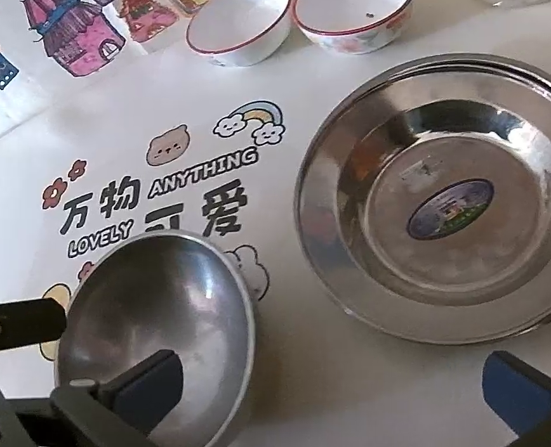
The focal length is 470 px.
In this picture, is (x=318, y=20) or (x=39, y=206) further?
(x=39, y=206)

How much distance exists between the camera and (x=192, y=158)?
342 mm

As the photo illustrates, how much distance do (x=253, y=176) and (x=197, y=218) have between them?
4.7 centimetres

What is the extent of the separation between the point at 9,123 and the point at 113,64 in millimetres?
160

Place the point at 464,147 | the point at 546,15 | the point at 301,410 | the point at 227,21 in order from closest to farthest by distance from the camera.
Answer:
the point at 301,410, the point at 464,147, the point at 546,15, the point at 227,21

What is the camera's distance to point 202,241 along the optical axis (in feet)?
0.76

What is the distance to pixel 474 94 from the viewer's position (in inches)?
9.58

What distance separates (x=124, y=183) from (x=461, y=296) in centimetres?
26.6

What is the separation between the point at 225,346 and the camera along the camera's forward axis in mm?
233

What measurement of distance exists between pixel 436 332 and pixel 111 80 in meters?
0.39

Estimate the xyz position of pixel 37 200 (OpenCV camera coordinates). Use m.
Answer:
(-0.226, -0.023, 0.405)

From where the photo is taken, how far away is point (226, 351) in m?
0.23

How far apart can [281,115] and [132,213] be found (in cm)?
13.0

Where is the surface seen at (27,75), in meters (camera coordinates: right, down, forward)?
(-0.268, -0.158, 0.437)

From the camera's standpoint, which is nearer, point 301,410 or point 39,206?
point 301,410

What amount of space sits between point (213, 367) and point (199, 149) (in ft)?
0.56

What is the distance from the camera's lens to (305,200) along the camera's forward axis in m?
0.25

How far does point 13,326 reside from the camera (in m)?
0.17

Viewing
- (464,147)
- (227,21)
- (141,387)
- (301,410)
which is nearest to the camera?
(141,387)

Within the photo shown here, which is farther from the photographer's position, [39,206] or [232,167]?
[39,206]

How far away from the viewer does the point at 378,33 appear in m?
0.29

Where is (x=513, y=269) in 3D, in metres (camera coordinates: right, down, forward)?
(0.113, 0.022, 0.205)

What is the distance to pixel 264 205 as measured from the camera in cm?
29.7
